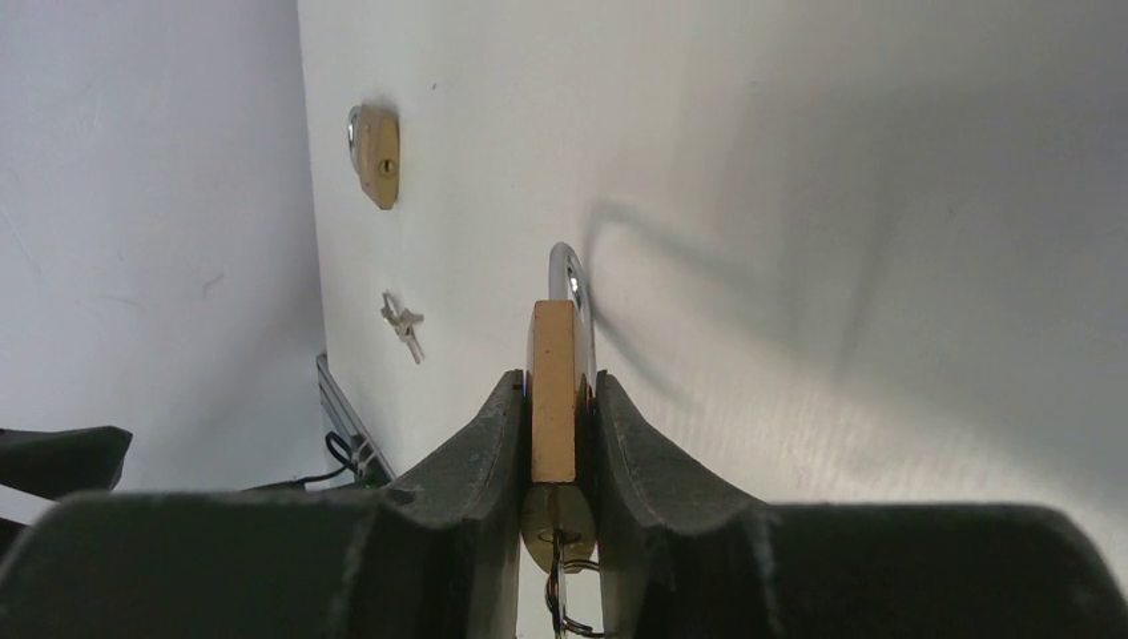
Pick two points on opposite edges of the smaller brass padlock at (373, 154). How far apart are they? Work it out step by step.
Real size ~ 7.2 cm
Endpoints: (372, 105), (376, 205)
Apparent size = sqrt((376 - 372)**2 + (205 - 105)**2) = 100 px
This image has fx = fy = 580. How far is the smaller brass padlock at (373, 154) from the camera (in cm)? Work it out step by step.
Distance from the camera = focal length * real size / apparent size = 580 * 7.2 / 100 = 41.8 cm
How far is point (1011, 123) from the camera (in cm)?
11.4
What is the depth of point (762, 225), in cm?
16.7
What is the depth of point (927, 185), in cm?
12.9
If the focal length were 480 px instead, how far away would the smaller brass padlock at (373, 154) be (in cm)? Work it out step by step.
Distance from the camera = focal length * real size / apparent size = 480 * 7.2 / 100 = 34.6 cm
